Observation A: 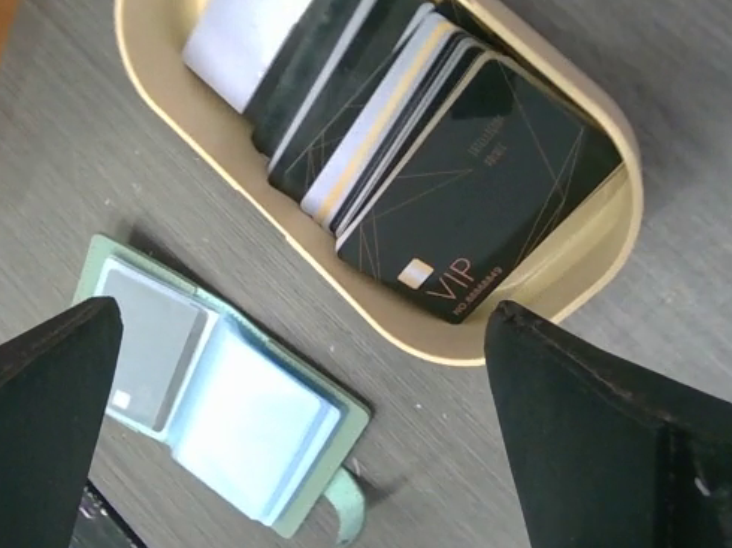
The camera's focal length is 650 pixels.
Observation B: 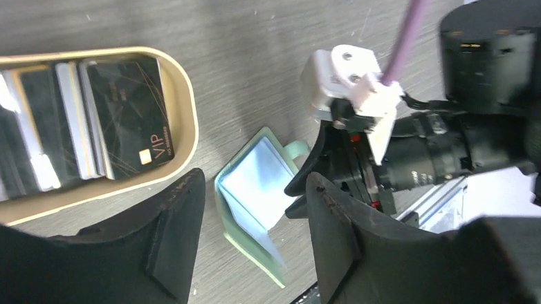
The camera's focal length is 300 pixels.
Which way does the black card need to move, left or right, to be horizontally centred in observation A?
left
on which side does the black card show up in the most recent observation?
left
